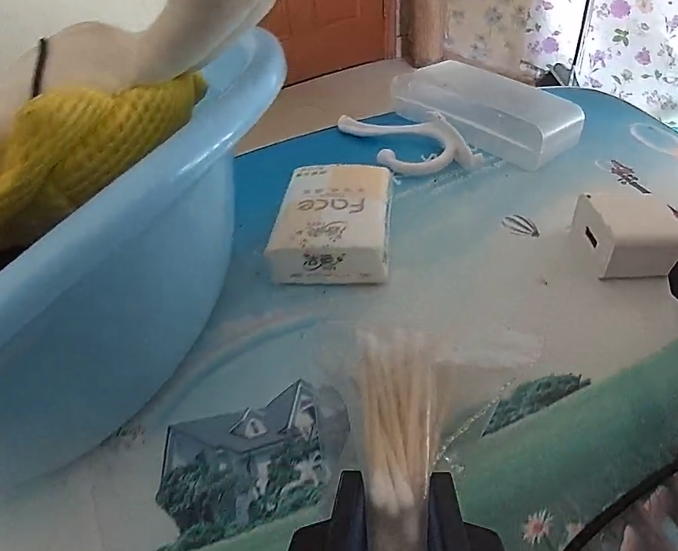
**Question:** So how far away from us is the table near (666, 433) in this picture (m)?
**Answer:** 0.133 m

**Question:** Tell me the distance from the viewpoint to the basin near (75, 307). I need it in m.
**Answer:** 0.098 m

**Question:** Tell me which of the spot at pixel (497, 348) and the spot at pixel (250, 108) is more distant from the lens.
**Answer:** the spot at pixel (497, 348)

